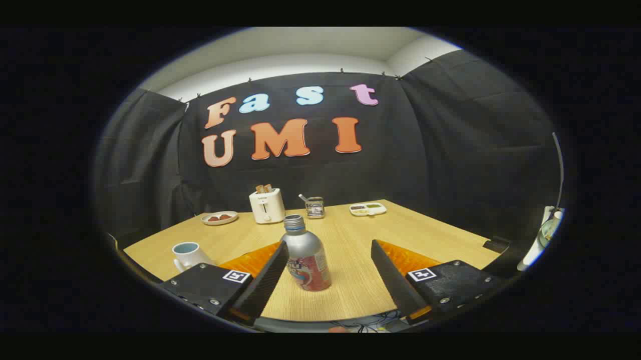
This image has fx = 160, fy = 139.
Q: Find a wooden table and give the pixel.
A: column 351, row 295
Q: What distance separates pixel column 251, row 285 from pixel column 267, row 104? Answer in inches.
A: 44
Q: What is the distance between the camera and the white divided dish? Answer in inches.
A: 27
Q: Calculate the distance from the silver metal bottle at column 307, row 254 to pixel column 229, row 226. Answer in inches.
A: 25
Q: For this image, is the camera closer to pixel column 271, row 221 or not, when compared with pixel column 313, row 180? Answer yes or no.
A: Yes
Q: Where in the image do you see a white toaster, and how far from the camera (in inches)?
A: column 266, row 205, 26 inches
